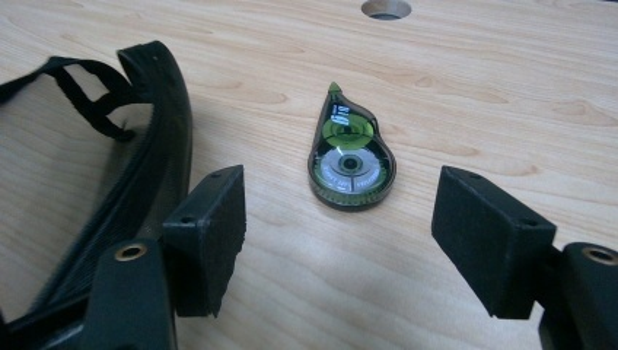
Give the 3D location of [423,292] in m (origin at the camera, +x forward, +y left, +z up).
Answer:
(0.146, -0.053, -0.054)

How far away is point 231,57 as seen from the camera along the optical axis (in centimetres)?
27.4

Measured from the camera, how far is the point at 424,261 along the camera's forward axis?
155 millimetres

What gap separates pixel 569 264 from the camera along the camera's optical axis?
63mm

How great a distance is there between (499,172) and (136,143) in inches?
9.14

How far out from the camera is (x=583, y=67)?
24.1 centimetres

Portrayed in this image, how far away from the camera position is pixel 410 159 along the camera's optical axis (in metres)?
0.194

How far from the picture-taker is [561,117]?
0.211 metres

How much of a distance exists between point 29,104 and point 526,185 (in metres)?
0.355

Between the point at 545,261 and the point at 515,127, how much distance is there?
168 mm

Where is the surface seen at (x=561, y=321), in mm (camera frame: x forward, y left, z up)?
(63, -51, -30)

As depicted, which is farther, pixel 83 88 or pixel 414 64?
pixel 414 64

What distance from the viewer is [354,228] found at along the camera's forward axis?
16.7cm

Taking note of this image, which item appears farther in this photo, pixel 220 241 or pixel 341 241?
pixel 341 241

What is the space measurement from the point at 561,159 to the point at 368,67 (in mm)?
146

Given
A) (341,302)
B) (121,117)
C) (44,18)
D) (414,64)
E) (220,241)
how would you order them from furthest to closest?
(44,18), (414,64), (121,117), (341,302), (220,241)

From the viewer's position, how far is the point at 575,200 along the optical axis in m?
0.171

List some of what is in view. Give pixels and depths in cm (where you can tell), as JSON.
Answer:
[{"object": "black mesh pouch", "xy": [124, 190]}, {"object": "green correction tape dispenser", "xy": [351, 155], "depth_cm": 17.9}]
